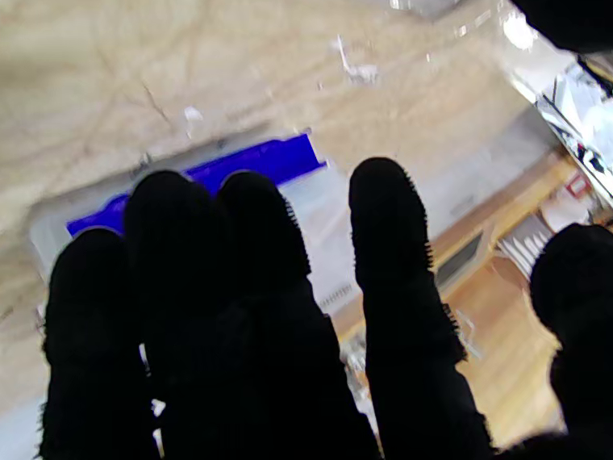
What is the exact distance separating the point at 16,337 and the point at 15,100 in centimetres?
23.2

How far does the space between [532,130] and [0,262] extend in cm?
109.3

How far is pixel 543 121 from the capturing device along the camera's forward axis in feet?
3.435

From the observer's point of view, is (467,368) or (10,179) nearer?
(10,179)

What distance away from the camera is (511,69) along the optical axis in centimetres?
53.9

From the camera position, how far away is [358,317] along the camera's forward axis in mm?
686

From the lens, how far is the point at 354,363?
2.086 feet

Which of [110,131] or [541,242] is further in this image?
[541,242]

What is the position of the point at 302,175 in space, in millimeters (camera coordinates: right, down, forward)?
(-2, -35, 289)

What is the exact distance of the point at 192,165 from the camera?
28.2cm

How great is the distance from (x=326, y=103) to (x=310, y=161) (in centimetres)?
5.5

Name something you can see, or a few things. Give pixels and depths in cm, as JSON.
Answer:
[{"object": "crate", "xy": [286, 158], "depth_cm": 28.8}]

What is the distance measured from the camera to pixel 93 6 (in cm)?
15.9

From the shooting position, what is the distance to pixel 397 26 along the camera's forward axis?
0.960 ft

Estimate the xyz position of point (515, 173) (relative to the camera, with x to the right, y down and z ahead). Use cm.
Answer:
(47.3, -12.8, 98.5)

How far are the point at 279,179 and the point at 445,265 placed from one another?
1.932 ft

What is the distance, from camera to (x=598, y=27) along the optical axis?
243 millimetres

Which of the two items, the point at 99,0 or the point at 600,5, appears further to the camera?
the point at 600,5
